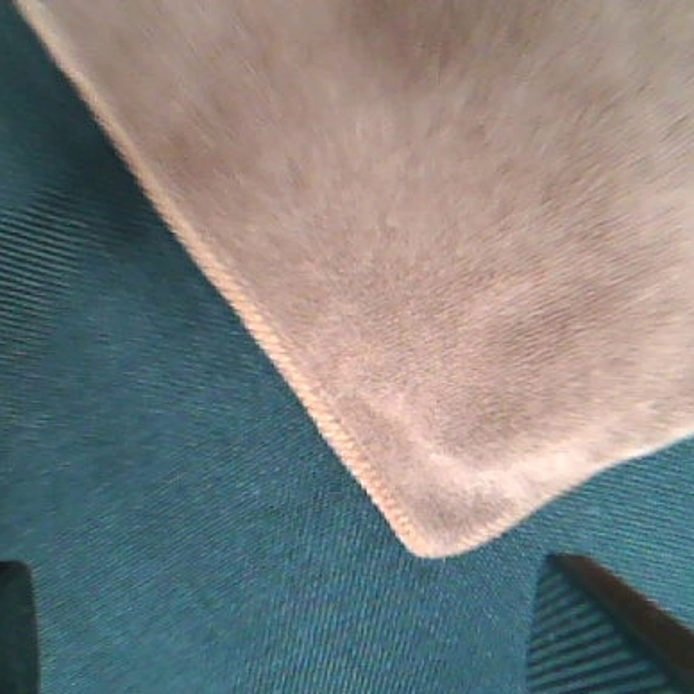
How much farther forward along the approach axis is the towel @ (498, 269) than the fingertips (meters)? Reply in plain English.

Looking down the gripper's axis, the fingertips are behind the towel @ (498, 269) by 0.100 m.

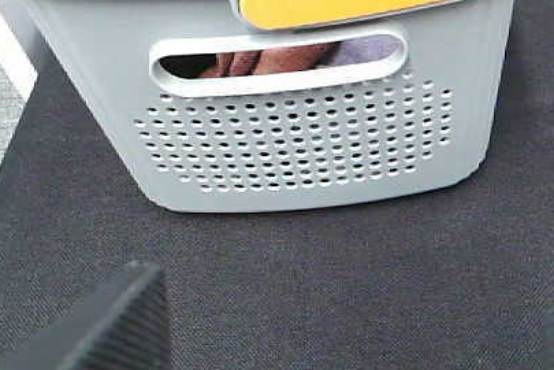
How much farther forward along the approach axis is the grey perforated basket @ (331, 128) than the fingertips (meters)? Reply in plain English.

Looking down the gripper's axis, the fingertips are behind the grey perforated basket @ (331, 128) by 0.235 m.

